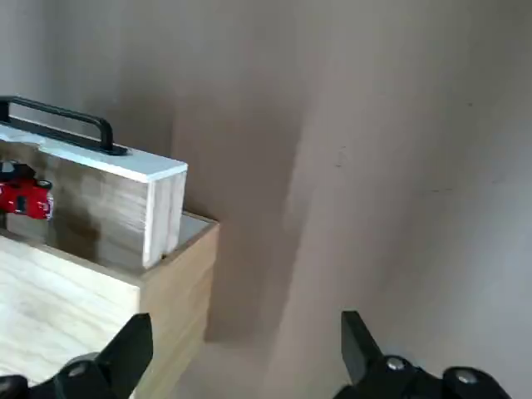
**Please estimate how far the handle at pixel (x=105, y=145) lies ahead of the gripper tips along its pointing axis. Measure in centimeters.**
22.2 cm.

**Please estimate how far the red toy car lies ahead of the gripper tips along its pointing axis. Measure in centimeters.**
26.2 cm.

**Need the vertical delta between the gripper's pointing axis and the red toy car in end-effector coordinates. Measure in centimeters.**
Up: 3.2 cm.

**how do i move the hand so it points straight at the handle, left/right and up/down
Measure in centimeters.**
Left: 17.7 cm, up: 9.2 cm.

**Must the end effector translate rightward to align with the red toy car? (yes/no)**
No.

